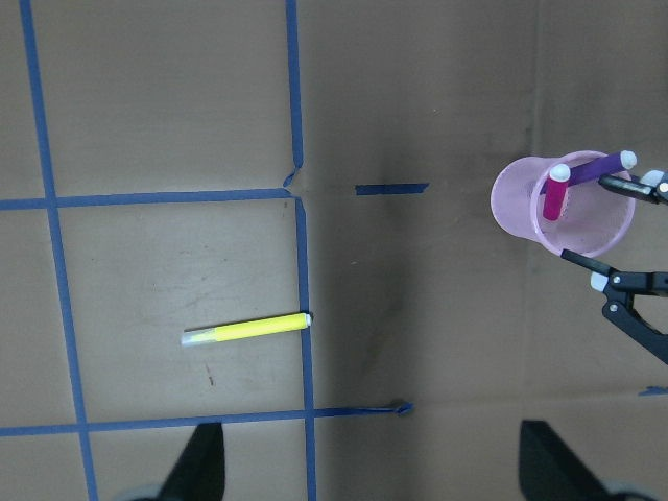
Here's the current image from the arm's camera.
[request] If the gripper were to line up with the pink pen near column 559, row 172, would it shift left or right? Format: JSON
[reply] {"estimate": "right"}
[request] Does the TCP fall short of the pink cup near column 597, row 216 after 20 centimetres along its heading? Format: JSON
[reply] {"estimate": true}
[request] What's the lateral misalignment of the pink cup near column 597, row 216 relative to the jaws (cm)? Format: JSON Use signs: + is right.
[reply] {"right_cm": 22.6}
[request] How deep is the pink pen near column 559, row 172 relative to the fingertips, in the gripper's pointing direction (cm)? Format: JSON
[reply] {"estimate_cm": 23.0}
